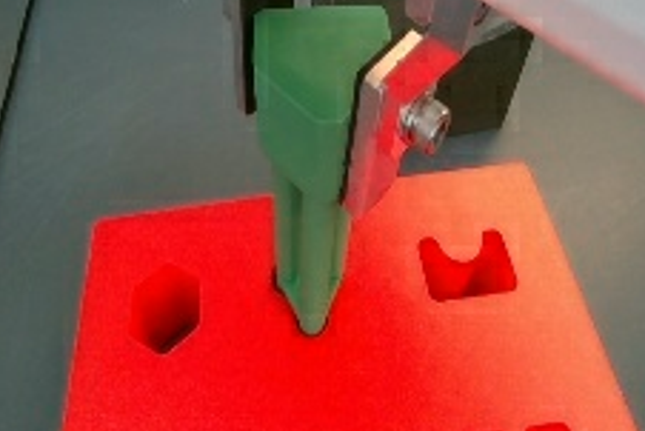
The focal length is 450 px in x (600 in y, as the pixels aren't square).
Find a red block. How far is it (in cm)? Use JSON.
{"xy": [469, 398], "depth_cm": 18.2}
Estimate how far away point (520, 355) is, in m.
0.19
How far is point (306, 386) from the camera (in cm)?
18.8
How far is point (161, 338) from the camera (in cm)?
23.3
